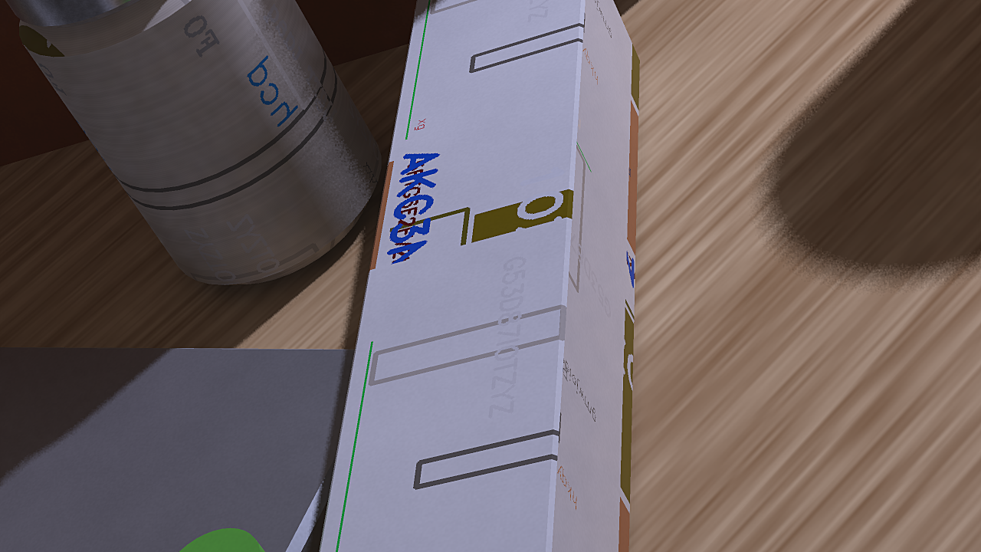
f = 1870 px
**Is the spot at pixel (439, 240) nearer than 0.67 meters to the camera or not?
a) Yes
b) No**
a

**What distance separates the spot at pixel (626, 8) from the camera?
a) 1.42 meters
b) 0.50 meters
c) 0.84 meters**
b

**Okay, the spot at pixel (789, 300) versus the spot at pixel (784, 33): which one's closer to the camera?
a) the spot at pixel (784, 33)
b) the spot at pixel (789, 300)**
b

